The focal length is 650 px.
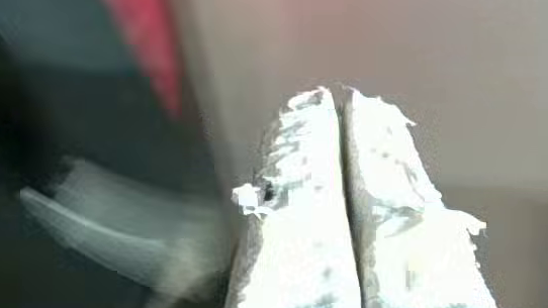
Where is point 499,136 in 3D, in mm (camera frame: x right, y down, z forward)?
(140, -11, 400)

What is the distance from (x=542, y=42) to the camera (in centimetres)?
34.8

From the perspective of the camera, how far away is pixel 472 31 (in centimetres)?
37.0

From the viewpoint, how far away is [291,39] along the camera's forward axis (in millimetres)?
462

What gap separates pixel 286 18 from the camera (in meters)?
0.453

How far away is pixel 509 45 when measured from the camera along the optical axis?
1.187 feet

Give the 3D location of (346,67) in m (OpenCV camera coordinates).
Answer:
(0.050, -0.060, 0.445)

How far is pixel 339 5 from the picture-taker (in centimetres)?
41.8

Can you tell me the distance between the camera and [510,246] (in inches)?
17.56

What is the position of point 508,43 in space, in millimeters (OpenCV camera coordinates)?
(131, -62, 362)

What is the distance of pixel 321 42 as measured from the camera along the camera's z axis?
0.446 m

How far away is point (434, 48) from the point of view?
0.394m
